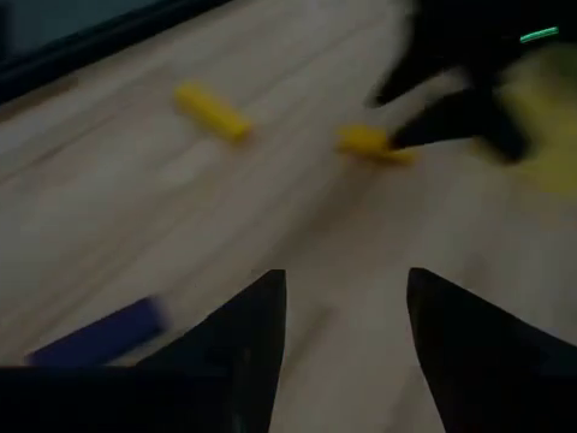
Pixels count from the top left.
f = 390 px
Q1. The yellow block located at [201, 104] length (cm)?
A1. 7.9 cm.

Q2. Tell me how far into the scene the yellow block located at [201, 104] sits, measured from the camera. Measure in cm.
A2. 35.2 cm.

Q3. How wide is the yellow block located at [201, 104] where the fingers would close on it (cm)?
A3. 2.7 cm.

